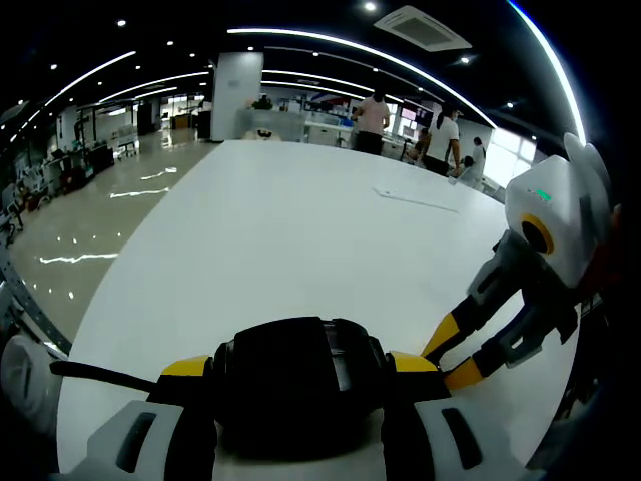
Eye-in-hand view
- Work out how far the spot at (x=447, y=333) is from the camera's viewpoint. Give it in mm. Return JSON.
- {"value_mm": 140}
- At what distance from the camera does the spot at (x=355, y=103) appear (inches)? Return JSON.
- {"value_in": 188.4}
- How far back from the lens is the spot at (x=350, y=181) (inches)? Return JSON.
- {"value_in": 20.3}
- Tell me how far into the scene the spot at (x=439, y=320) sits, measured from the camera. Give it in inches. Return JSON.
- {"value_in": 7.8}
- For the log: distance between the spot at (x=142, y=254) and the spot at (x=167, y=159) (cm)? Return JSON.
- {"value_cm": 426.8}
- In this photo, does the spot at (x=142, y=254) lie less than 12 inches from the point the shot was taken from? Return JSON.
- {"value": true}
